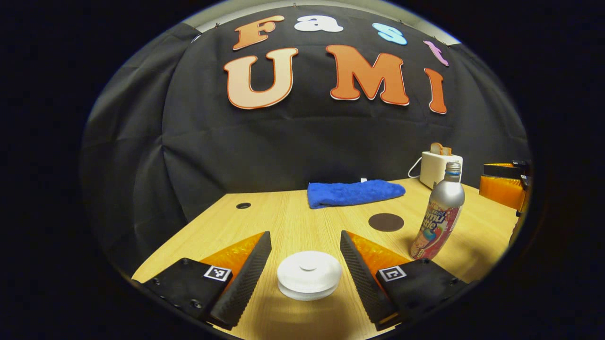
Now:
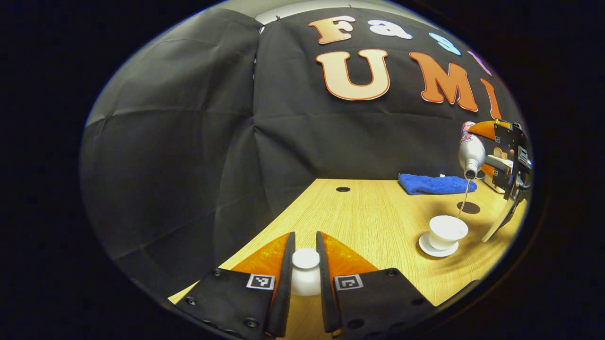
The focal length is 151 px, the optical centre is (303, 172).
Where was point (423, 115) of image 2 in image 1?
[333, 117]
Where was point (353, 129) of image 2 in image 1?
[251, 140]
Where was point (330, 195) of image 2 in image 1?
[226, 213]
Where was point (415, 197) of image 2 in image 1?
[317, 211]
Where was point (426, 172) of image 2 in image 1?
[340, 178]
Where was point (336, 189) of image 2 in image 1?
[237, 205]
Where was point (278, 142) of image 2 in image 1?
[184, 160]
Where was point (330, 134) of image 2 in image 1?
[229, 148]
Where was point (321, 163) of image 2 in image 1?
[226, 178]
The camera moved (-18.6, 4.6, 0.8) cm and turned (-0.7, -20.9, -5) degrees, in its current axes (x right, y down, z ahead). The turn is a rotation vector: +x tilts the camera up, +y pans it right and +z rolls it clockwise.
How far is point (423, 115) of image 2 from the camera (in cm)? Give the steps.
In image 1: (333, 117)
Lens distortion: too large to triangulate
Estimated depth ≈ 43.8 cm
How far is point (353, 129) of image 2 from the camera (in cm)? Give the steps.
In image 1: (251, 140)
Lens distortion: too large to triangulate
Estimated depth ≈ 57.4 cm
